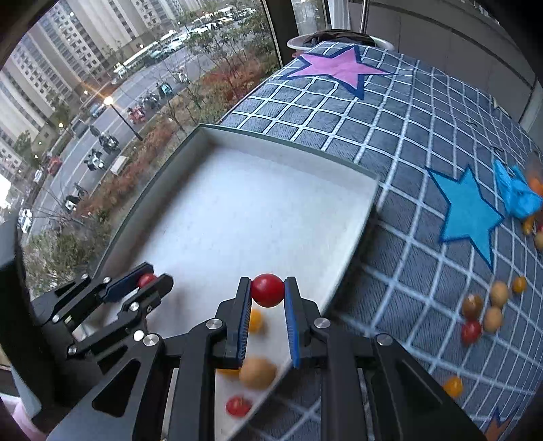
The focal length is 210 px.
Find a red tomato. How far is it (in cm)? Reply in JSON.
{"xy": [266, 287], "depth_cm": 11.2}
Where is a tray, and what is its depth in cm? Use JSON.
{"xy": [236, 204], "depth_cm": 20.2}
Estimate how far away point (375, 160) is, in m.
0.190
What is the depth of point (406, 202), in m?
0.167
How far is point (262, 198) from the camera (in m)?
0.198
